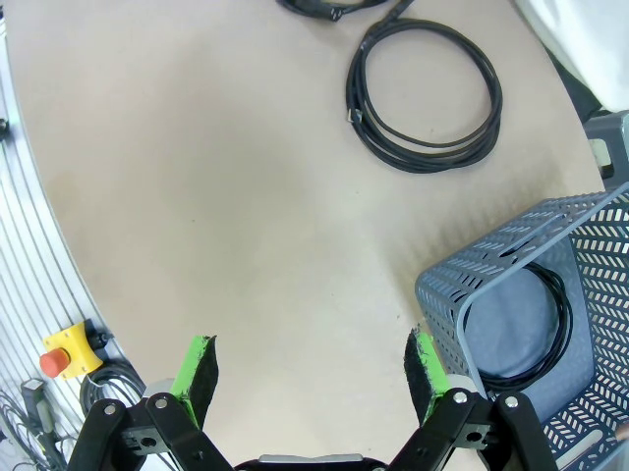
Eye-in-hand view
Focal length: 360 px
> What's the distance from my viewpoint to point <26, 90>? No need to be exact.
Roughly 30 centimetres
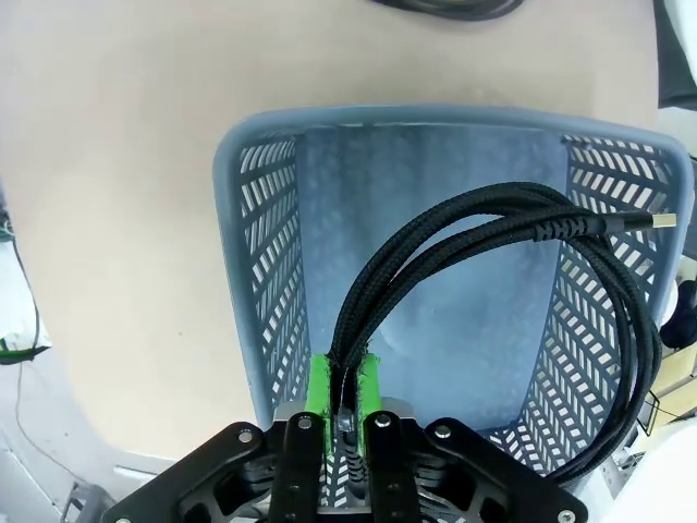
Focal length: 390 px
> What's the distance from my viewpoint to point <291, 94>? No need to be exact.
Roughly 25 centimetres
